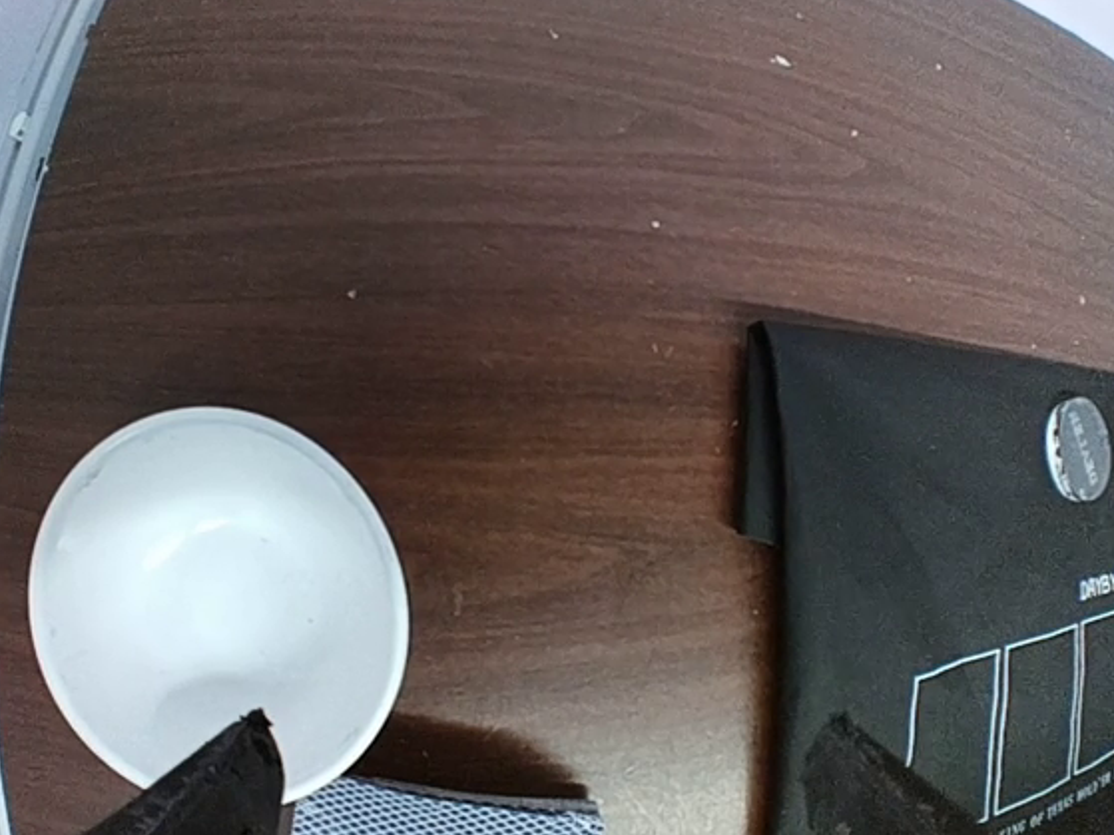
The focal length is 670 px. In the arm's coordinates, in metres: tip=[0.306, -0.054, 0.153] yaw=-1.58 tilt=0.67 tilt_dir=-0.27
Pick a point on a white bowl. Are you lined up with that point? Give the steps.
White bowl: pixel (220, 578)
Where the gripper would land if lowered vertically: (469, 652)
Gap right in the image ≈ -0.088 m
Gap up in the image ≈ 0.024 m
Image right, in the arm's axes = (cos(yaw), sin(yaw)) = (cos(-1.58), sin(-1.58)) = (-0.009, -1.000)
Image up, in the arm's axes = (-sin(yaw), cos(yaw)) = (1.000, -0.009)
Move = gap right × image right + gap up × image up = -0.088 × (-0.009, -1.000) + 0.024 × (1.000, -0.009) = (0.025, 0.088) m
Target = tip + move = (0.306, -0.054) + (0.025, 0.088) = (0.331, 0.034) m
Length of the move = √(0.025² + 0.088²) = 0.091 m
Lined up (within 0.02 m)? 0.091 ≥ 0.02, so no
